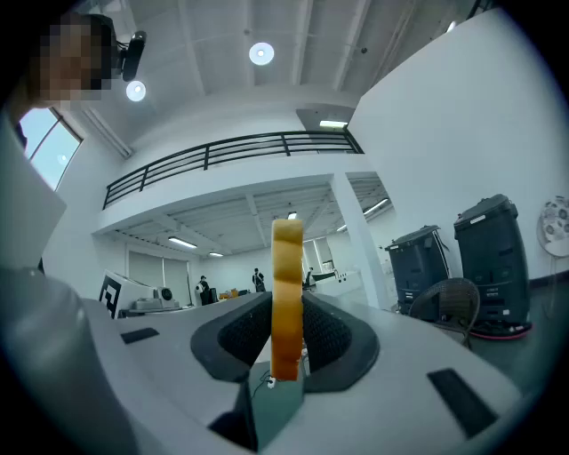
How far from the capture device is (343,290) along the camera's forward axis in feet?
13.176

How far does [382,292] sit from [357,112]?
3365mm

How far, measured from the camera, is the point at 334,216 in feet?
15.864

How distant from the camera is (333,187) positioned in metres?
2.162

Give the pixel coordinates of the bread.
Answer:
(286, 294)

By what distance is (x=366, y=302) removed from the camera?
2772 mm

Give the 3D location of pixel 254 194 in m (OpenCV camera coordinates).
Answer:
(-0.597, -0.632, 2.498)

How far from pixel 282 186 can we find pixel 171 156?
94.43 inches

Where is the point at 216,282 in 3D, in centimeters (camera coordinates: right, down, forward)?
(-324.5, 257.4, 563.8)

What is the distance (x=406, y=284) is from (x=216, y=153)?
348.5cm

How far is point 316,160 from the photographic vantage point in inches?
81.94

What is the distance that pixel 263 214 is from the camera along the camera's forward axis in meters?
3.464

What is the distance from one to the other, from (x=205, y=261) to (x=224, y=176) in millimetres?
5576

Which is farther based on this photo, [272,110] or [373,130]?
[272,110]

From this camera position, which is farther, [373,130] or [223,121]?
[223,121]

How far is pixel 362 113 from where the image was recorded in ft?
6.588

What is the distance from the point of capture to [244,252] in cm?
624.8
